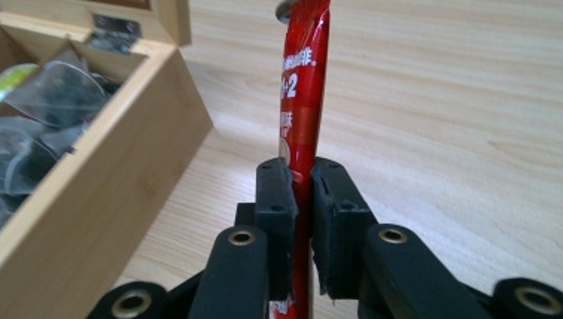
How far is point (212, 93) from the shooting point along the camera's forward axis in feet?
0.86

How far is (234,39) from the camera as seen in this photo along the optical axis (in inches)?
11.64

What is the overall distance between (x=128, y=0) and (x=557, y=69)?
0.29m

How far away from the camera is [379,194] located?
0.659ft

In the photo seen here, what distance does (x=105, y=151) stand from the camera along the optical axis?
6.17 inches

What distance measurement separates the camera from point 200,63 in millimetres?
284

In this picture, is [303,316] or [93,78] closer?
[303,316]

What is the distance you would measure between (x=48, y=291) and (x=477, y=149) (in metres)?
0.25

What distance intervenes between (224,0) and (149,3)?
169mm

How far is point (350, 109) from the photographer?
0.24m

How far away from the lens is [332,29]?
0.29 metres

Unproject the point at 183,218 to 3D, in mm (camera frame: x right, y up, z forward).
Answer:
(-63, -38, 206)

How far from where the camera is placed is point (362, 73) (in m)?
0.26

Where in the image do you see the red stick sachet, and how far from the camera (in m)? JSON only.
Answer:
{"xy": [303, 94], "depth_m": 0.093}

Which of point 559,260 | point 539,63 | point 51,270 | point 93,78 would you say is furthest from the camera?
point 539,63

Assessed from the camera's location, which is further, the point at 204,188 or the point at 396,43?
the point at 396,43

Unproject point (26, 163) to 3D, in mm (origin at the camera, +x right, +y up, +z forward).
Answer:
(-129, -2, 158)
